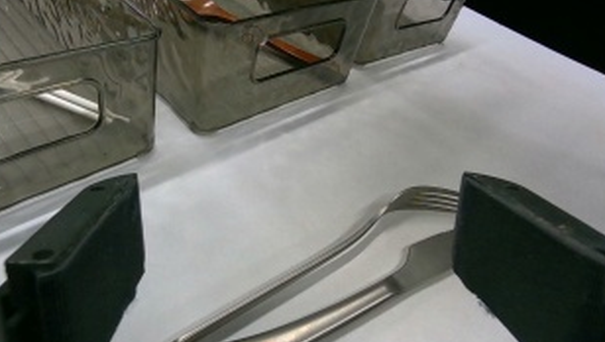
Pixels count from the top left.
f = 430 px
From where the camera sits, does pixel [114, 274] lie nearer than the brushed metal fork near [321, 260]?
yes

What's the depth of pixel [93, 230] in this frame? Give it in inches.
3 in

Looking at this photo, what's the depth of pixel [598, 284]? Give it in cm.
7 cm

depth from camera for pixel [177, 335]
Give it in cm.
18 cm

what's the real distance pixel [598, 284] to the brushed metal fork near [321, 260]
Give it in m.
0.16 m

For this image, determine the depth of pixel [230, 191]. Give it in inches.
9 in

